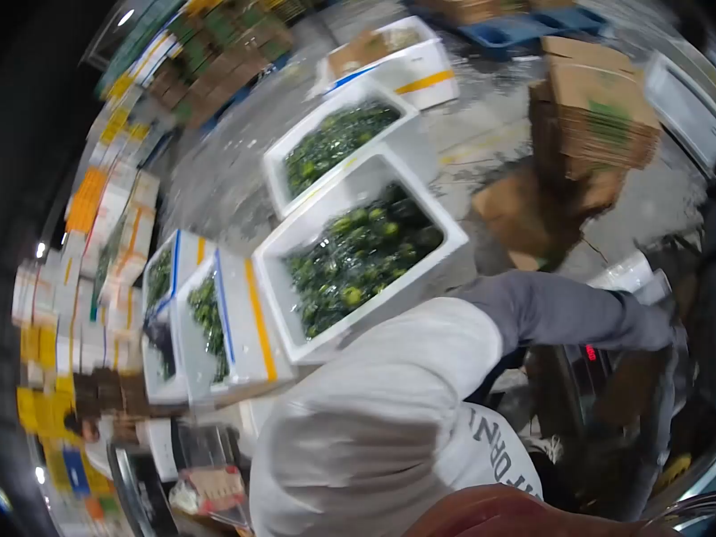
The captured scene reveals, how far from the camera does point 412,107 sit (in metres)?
0.659

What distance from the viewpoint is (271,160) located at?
883mm

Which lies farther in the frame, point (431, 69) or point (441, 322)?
point (431, 69)

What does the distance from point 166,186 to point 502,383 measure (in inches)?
123.66

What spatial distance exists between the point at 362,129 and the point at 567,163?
573 mm

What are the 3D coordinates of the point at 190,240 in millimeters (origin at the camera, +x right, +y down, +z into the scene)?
(-1172, -205, 1667)

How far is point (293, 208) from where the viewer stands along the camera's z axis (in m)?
0.747

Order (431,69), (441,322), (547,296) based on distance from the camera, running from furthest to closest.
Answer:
(431,69)
(547,296)
(441,322)

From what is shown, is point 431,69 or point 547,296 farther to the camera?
point 431,69

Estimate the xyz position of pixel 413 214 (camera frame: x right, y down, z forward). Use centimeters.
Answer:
(14.7, -14.4, 71.1)

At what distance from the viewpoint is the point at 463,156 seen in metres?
0.823

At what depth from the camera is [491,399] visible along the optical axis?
0.507 metres

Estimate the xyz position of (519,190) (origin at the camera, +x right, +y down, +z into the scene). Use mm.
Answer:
(451, -224, 655)

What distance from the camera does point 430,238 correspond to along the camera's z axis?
64.8 centimetres

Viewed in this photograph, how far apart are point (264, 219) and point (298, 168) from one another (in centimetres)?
50.5

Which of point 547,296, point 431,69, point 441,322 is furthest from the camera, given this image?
point 431,69

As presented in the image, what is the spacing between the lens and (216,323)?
101.2cm

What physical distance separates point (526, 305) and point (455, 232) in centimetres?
30.0

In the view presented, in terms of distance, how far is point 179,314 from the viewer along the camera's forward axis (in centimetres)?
97.3

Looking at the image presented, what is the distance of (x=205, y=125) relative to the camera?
2061 mm

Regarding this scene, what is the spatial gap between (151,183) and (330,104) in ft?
6.924

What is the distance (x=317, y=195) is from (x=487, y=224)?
18.73 inches
